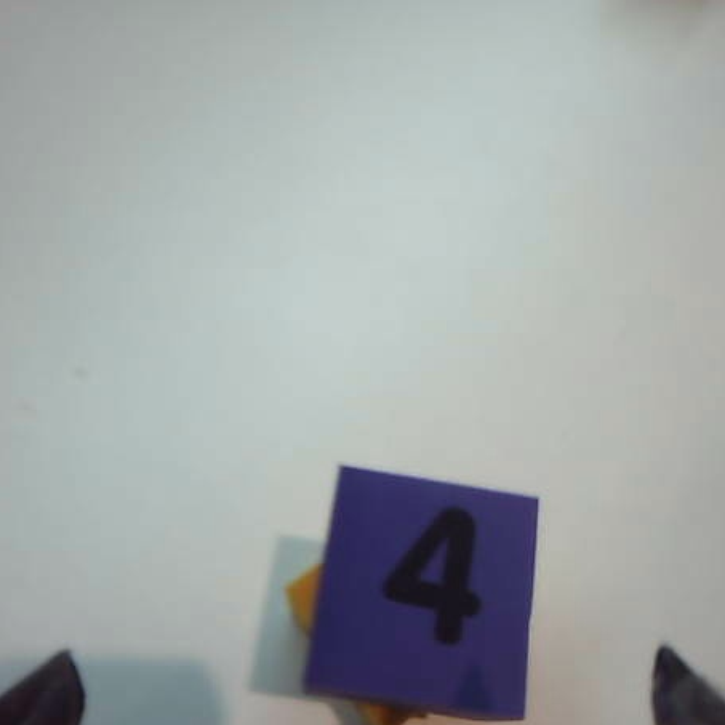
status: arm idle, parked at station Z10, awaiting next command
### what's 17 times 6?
102

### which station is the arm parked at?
The arm is parked at station Z10.

### Project the fingertip-to-purple block at pixel (426, 592) vector onto the approach axis: how long is it? Tell me briefly.
6.0 cm or so.

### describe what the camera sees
A purple block marked with a black 4 sits over something yellow-orange on a pale surface, with dark gripper tips at the bottom corners.

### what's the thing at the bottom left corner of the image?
a dark gripper fingertip

### What's the horizontal offset of the purple block at pixel (426, 592) from the tool tip in this view? Tell me briefly.
0.7 cm to the right, approximately.

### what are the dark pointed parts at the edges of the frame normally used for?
gripping and picking up objects

